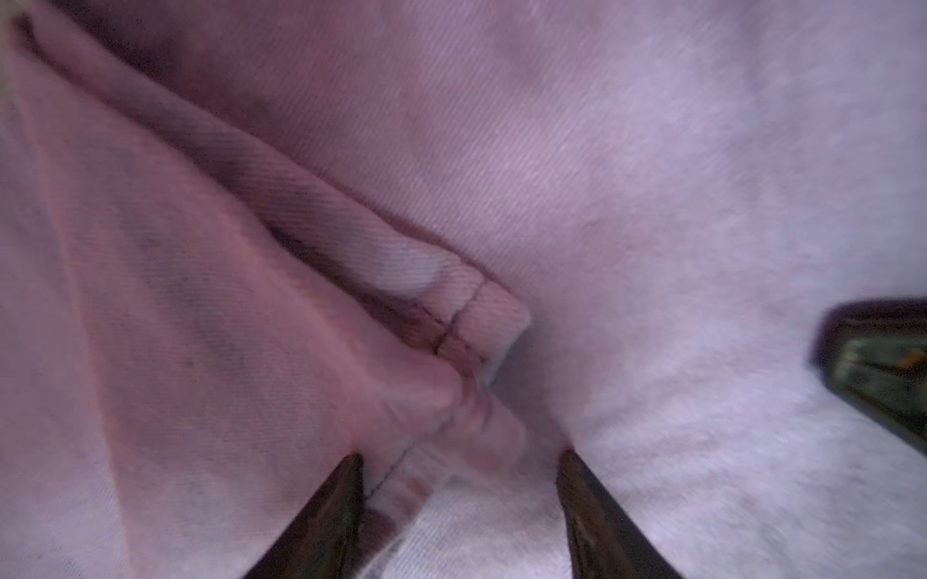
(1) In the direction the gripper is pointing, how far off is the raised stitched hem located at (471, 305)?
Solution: 1.4 centimeters
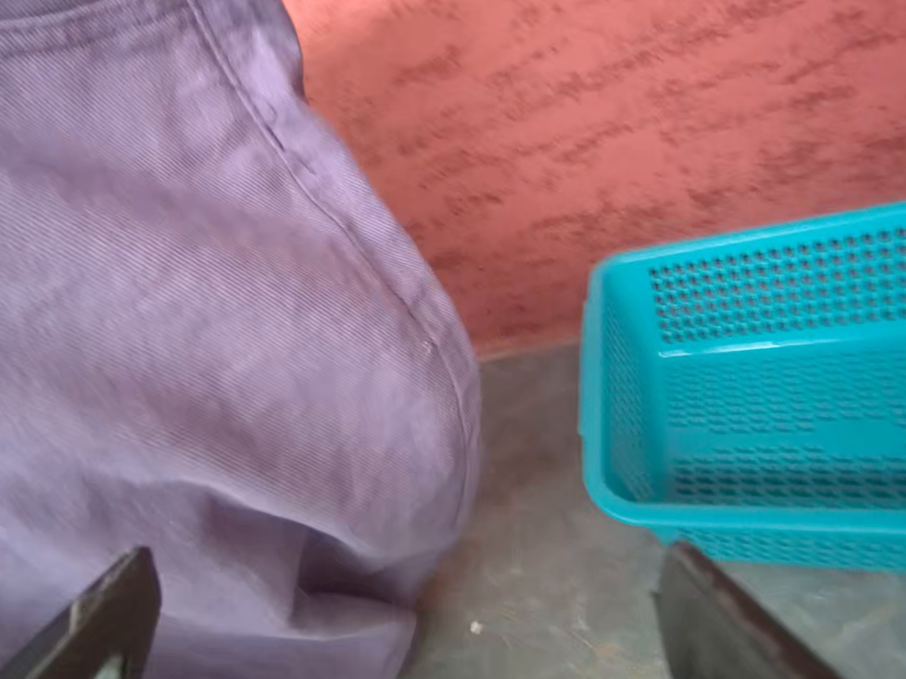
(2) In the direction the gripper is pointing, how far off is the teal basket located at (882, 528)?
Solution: 12.2 centimeters
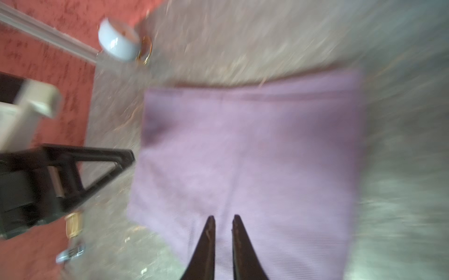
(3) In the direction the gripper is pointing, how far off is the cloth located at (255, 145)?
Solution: 12.9 centimeters
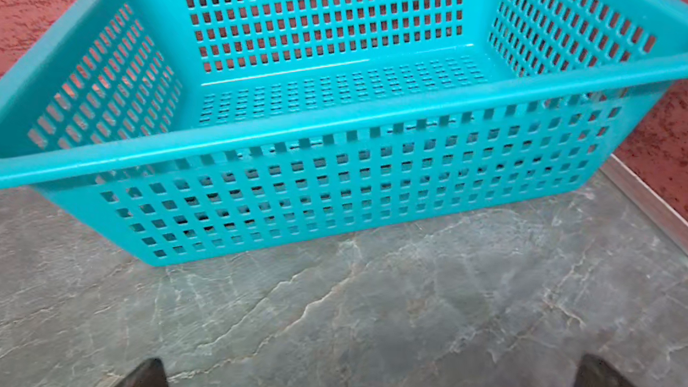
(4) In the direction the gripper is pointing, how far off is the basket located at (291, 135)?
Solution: 8.3 centimeters
